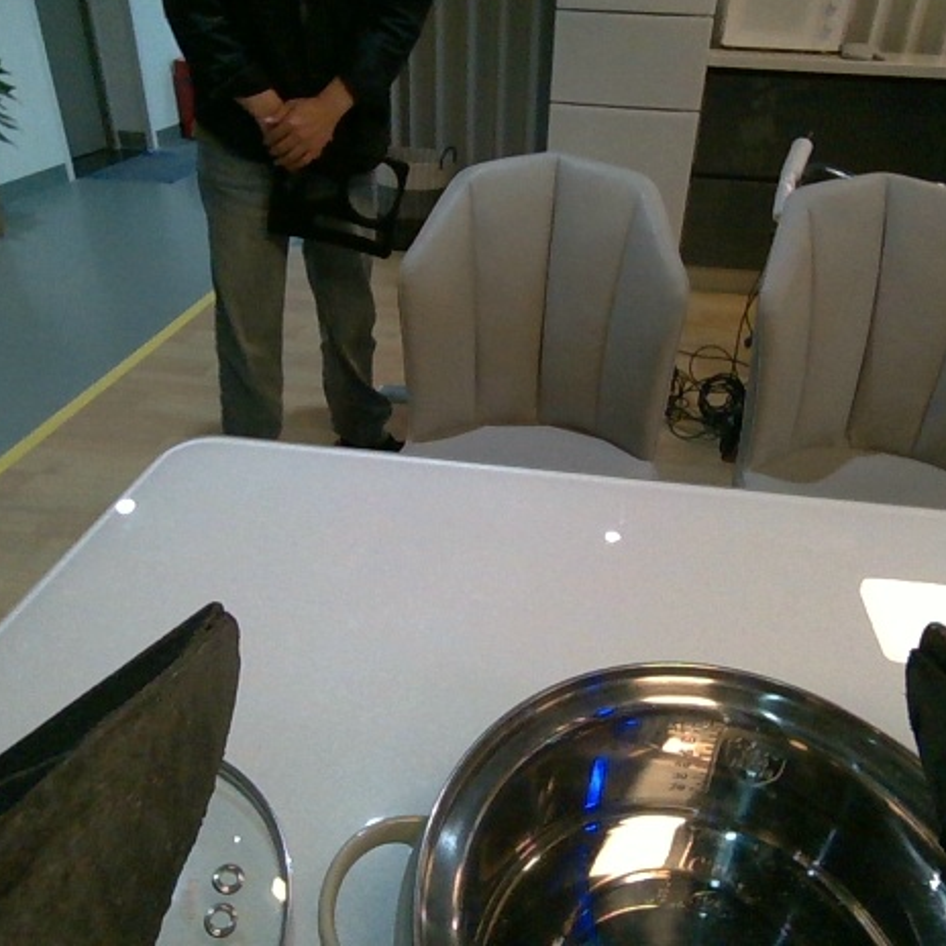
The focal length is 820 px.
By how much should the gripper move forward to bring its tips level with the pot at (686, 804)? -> 18.1 centimeters
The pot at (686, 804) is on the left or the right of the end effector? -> right
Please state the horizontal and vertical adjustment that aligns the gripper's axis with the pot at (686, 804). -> 8.3 centimeters right, 26.6 centimeters down
